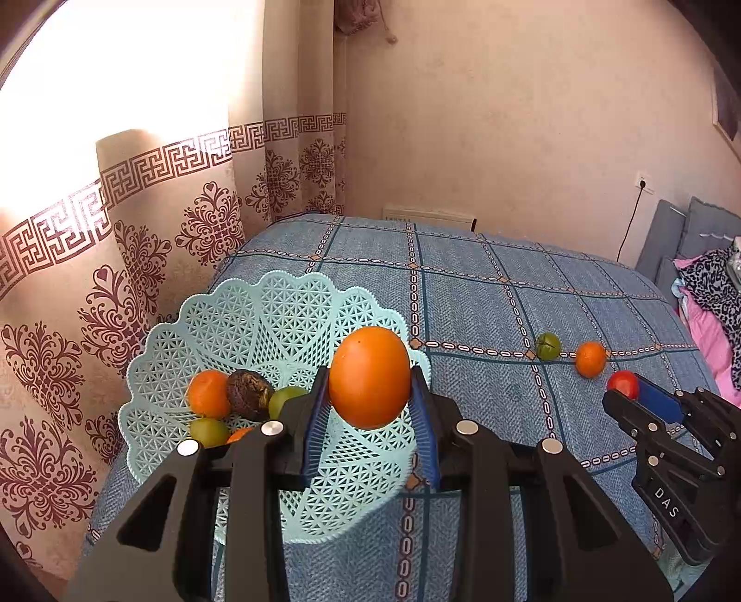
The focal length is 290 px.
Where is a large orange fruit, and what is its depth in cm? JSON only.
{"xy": [369, 371], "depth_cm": 10.4}
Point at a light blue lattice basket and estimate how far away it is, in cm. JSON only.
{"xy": [281, 327], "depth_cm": 24.8}
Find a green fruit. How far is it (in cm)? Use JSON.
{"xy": [209, 431], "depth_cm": 15.5}
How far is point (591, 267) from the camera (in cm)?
41.6
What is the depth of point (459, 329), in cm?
28.1
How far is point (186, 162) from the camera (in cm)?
28.4
